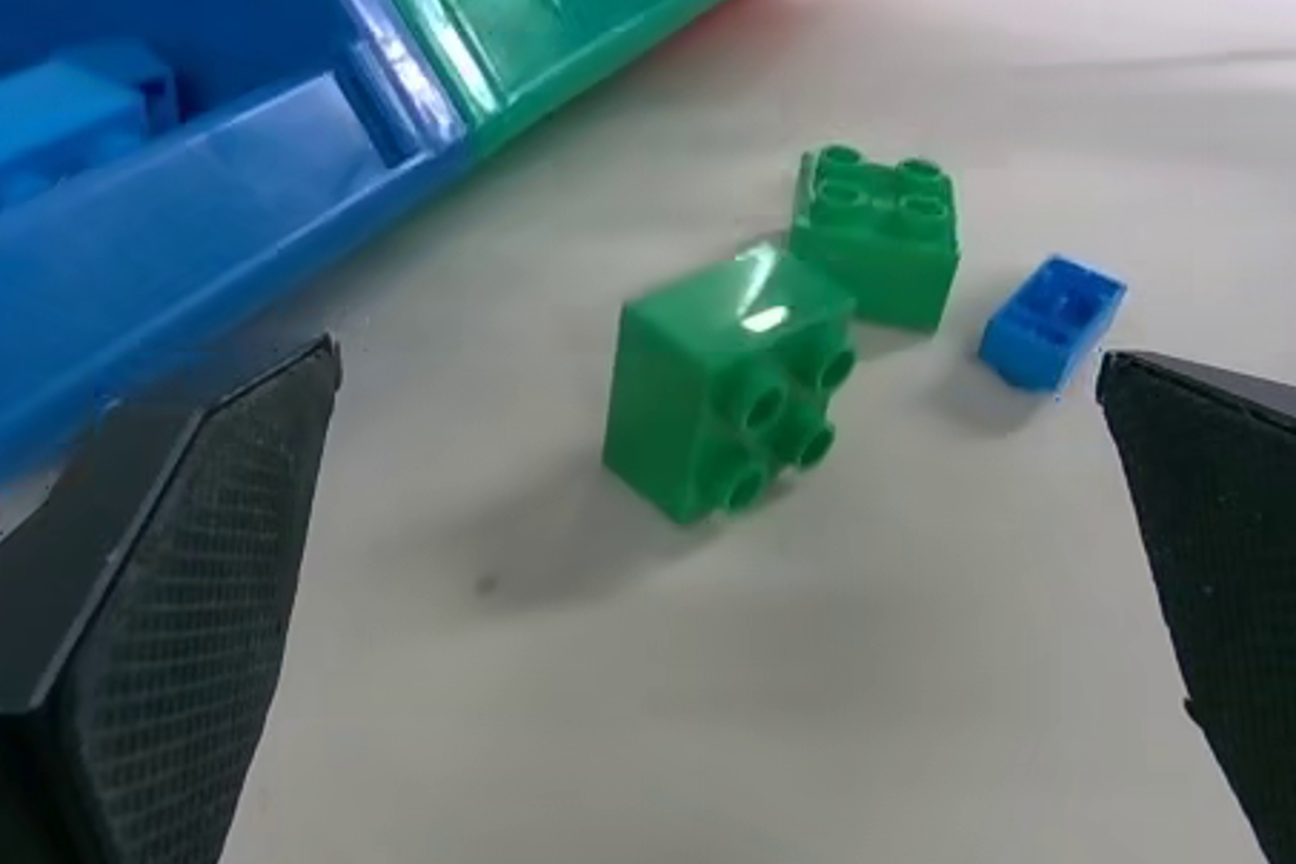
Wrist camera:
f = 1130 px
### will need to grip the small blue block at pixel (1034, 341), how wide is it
Around 1.8 centimeters

